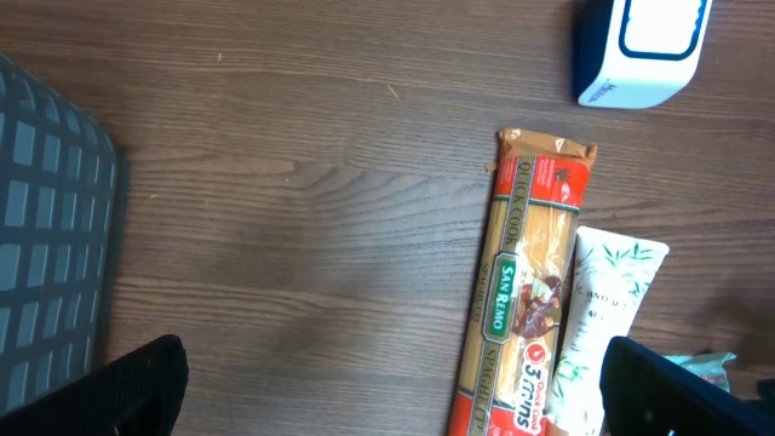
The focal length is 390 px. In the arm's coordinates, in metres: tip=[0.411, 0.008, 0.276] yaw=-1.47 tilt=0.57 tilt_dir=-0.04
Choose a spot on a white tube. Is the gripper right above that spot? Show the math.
White tube: pixel (618, 258)
Going straight down, the gripper lands at: (361, 285)
Offset right in the image ≈ 0.234 m
Offset up in the image ≈ 0.028 m
Image right, in the arm's axes = (cos(yaw), sin(yaw)) = (cos(-1.47), sin(-1.47)) = (0.101, -0.995)
Image up, in the arm's axes = (-sin(yaw), cos(yaw)) = (0.995, 0.101)
Move = offset right * image right + offset up * image up = 0.234 * (0.101, -0.995) + 0.028 * (0.995, 0.101) = (0.051, -0.230) m
Goal = tip + move = (0.411, 0.008) + (0.051, -0.230) = (0.462, -0.222) m
Length of the move = sqrt(0.051^2 + (-0.230)^2) = 0.236 m
Lined up (within 0.02 m)? 0.236 >= 0.02, so no
